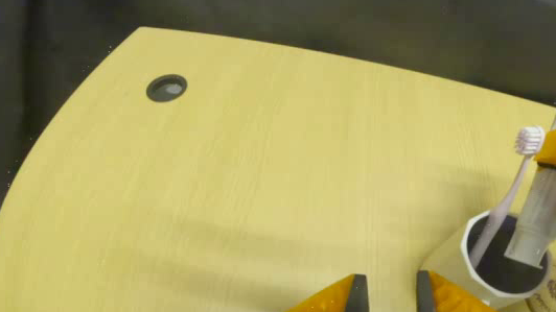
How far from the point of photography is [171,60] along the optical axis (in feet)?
1.443

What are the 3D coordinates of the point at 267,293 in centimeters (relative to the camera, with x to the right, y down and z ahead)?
(-1.6, 12.2, 24.5)

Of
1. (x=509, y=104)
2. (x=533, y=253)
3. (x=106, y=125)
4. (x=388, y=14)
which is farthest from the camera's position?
(x=388, y=14)

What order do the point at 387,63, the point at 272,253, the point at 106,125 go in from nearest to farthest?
the point at 272,253, the point at 106,125, the point at 387,63

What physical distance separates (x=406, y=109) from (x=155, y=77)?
33.5 cm

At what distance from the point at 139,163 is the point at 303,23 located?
1.335 feet

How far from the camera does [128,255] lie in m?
0.257

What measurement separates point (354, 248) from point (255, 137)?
164 mm

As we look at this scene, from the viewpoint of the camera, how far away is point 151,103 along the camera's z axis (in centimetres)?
37.6

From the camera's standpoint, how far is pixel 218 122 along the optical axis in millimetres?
364

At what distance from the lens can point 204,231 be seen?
27.9 cm

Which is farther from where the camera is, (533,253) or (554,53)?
(554,53)

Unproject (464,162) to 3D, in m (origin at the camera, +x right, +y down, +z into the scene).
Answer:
(0.213, 0.011, 0.339)

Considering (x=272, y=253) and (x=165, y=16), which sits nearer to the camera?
(x=272, y=253)

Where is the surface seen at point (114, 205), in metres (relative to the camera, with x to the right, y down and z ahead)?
(-0.161, 0.053, 0.287)

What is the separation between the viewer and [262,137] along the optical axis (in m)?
0.353

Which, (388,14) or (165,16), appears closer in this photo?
(388,14)

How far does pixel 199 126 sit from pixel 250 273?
184mm

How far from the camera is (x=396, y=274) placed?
25.4 centimetres

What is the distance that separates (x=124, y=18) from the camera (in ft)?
2.116

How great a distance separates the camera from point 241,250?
0.882 feet

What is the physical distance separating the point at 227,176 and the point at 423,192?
0.197 meters

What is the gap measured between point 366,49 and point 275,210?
0.412m
